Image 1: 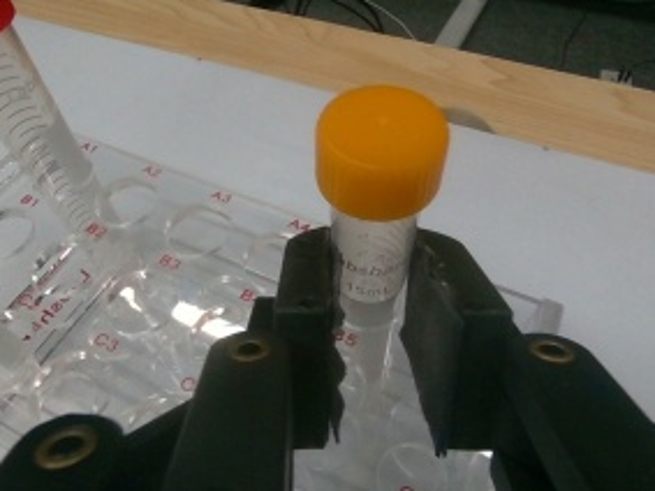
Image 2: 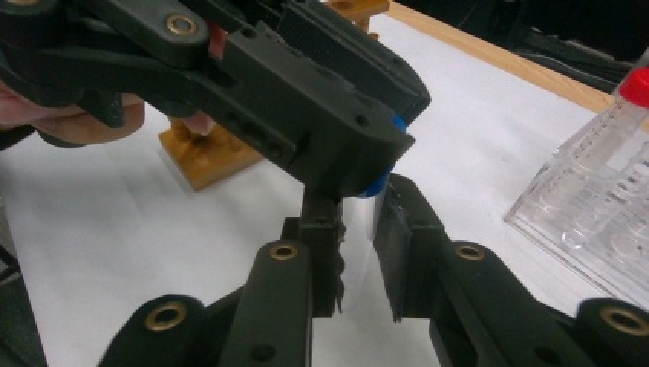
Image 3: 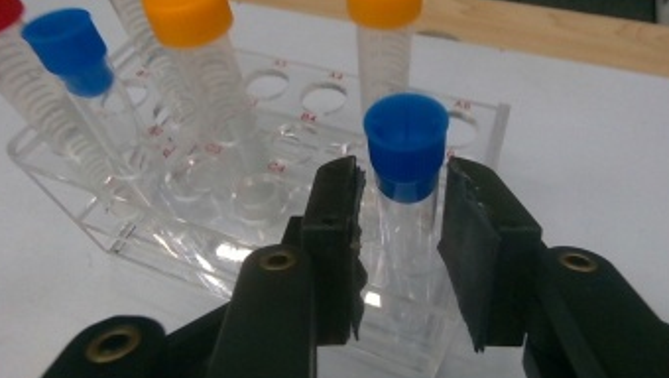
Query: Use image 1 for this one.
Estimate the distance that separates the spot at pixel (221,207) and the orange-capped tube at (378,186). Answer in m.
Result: Roughly 0.169 m
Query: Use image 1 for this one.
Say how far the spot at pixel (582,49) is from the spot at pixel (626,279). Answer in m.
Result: Roughly 1.388 m
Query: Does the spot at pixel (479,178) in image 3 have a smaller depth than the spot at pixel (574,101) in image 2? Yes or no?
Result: Yes
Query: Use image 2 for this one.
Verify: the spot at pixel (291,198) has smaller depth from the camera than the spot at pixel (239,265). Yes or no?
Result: No
